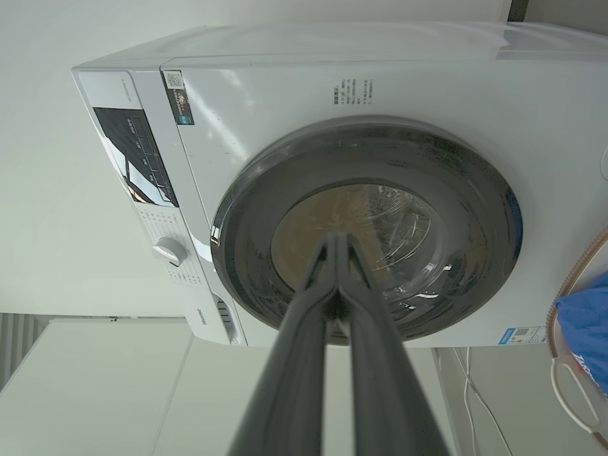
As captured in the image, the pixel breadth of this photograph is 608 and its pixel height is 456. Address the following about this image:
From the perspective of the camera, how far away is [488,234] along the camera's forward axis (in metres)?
0.44

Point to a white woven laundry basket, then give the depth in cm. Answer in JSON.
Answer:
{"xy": [570, 379], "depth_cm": 46.2}

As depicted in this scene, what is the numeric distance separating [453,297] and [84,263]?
1.43 metres

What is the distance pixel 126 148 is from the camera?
0.45m

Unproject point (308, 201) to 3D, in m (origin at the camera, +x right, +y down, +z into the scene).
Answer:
(0.007, -0.041, 0.485)

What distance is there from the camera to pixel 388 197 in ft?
1.63

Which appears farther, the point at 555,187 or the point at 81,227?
the point at 81,227

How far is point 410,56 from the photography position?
0.36 metres

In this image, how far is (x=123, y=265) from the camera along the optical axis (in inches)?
53.30

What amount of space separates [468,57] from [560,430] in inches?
34.35

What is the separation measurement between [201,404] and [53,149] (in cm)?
103.8

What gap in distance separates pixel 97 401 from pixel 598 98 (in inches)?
68.41

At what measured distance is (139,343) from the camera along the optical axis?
148.5 cm

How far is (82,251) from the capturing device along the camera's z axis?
131.4 cm

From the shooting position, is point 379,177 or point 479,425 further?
point 479,425

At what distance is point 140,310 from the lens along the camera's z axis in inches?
60.74

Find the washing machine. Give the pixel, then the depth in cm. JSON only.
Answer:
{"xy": [436, 70], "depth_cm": 34.4}

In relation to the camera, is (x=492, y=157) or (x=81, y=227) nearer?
(x=492, y=157)

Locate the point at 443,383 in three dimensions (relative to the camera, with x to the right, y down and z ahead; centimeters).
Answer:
(60.6, 68.2, 131.0)
